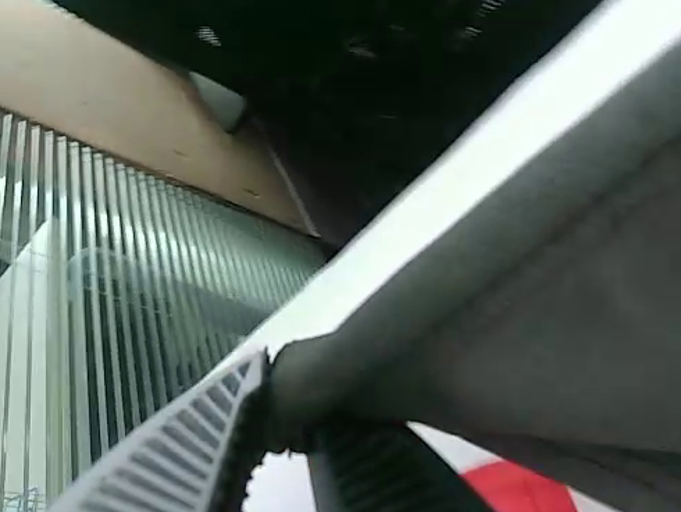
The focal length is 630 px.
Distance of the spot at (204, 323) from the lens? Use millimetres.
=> 888 mm
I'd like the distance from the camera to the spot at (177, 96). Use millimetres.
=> 1083 mm
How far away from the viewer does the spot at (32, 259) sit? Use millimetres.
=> 739 mm
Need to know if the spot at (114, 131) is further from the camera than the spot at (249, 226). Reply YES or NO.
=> NO
